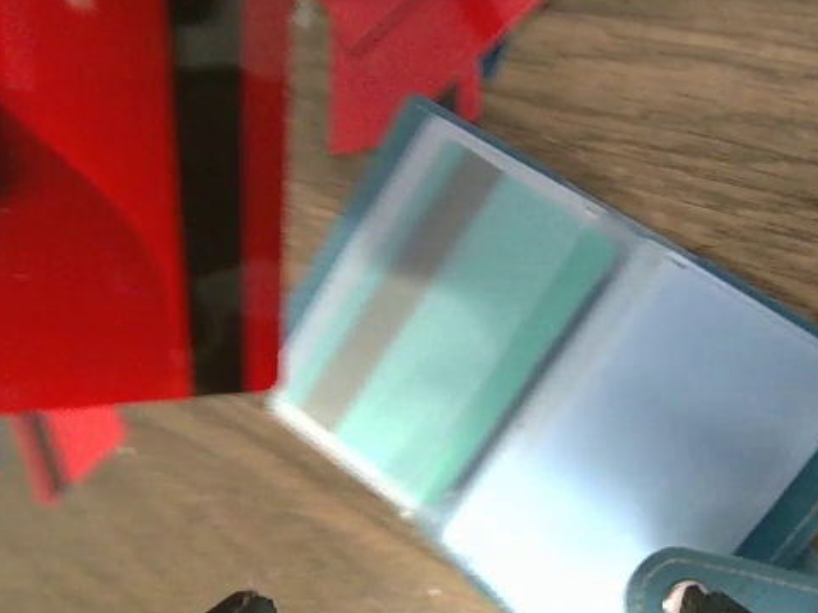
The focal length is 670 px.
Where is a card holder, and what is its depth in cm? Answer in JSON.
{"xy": [668, 414], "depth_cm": 15.9}
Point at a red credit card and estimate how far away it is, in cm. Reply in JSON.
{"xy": [115, 274], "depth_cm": 10.0}
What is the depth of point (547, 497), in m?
0.170
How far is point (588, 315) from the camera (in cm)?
17.0
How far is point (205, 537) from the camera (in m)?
0.229
